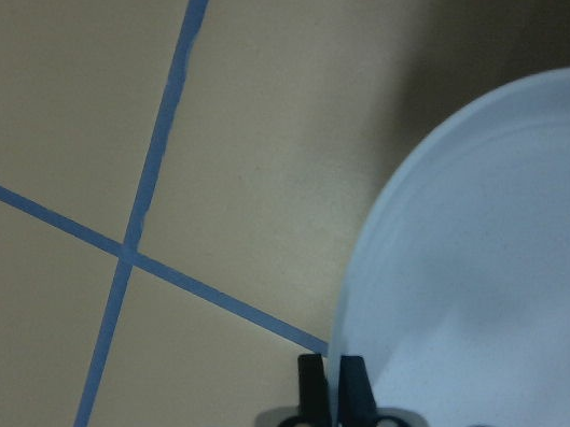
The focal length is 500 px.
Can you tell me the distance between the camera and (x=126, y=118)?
276 millimetres

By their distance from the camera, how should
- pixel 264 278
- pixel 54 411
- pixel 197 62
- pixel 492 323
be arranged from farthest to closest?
pixel 54 411, pixel 264 278, pixel 197 62, pixel 492 323

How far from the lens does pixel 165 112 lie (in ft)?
0.884

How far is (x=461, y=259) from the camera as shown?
0.223 metres

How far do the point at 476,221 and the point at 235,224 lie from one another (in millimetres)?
128

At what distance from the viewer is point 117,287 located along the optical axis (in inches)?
12.33

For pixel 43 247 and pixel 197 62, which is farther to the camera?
pixel 43 247

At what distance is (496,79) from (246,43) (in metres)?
0.119

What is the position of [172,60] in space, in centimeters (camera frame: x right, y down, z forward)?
(-5.8, -7.9, 25.9)

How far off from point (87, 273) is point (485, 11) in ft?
0.873

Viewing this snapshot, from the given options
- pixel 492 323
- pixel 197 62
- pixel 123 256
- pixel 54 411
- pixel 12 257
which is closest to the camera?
pixel 492 323

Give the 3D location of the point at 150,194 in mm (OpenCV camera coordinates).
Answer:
(-77, -11, 287)

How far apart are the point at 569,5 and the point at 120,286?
0.280 meters

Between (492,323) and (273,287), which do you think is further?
(273,287)

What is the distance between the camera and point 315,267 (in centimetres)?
27.5

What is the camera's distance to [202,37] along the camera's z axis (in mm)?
251

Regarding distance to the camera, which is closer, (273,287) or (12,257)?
(273,287)

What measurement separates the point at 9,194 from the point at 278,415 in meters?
0.263

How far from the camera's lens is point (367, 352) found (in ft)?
0.703

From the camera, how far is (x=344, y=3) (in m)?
0.230

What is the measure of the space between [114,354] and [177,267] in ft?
0.276

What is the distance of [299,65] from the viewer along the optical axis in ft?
0.800

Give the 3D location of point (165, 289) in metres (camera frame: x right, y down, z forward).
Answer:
(-0.073, 0.046, 0.305)
